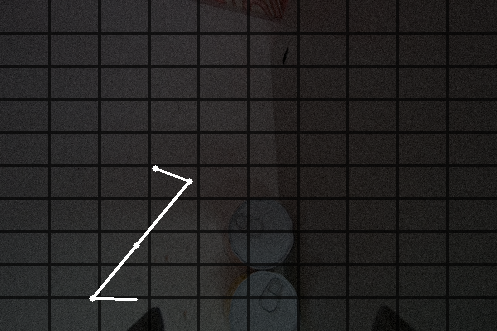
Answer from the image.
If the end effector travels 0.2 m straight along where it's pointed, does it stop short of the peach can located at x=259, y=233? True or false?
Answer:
false
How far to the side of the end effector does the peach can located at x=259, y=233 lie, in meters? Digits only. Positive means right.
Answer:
-0.007
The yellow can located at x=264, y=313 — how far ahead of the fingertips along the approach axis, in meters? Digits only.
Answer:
0.091
